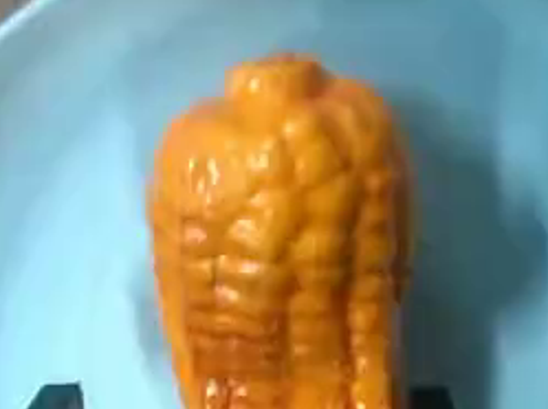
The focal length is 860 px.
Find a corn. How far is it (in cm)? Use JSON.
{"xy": [278, 196], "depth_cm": 11.8}
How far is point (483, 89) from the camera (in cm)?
16.9
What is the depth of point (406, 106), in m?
0.169
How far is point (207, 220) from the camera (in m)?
0.120
